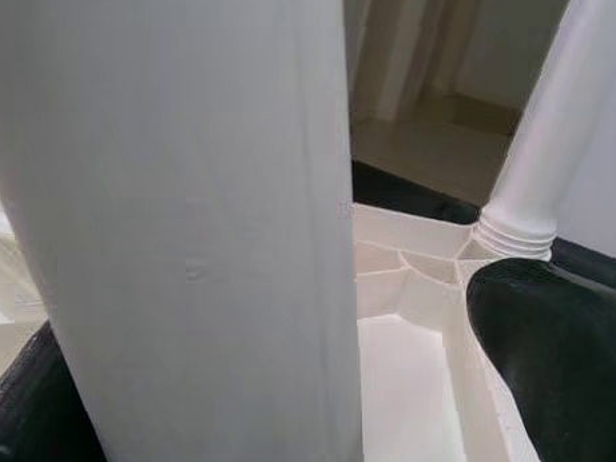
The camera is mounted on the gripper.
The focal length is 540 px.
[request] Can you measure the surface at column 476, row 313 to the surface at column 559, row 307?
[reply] 0.022 m
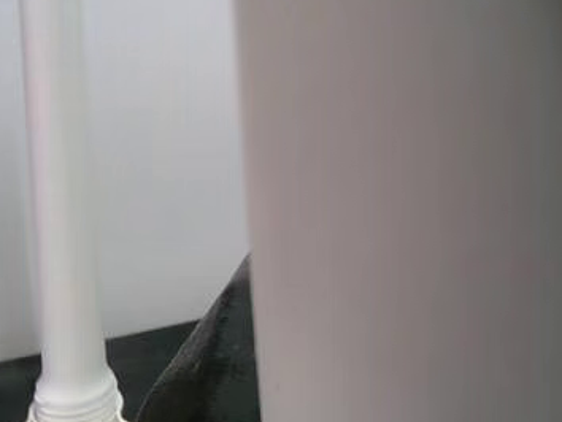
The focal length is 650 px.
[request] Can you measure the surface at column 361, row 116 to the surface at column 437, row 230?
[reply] 0.011 m
